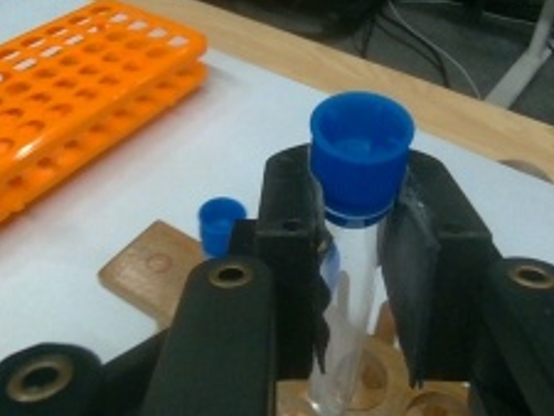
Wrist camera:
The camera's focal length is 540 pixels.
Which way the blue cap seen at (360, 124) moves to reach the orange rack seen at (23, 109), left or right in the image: left.
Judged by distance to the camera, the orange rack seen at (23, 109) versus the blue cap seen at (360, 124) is farther.
